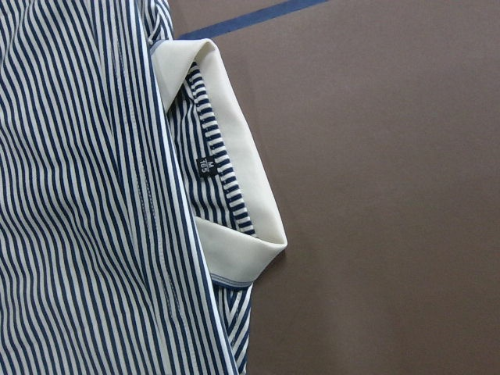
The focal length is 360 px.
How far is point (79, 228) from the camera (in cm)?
26.3
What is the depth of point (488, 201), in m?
0.245
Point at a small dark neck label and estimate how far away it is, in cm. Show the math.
Pixel: (207, 168)
Edges: (204, 157), (209, 175)
Span in pixels = sqrt((209 - 204)^2 + (175 - 157)^2) = 19 px
Physical span ≈ 1.4 cm
Depth = focal length * physical span / span in pixels = 360 * 1.4 / 19 = 26.5 cm
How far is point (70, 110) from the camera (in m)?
0.271
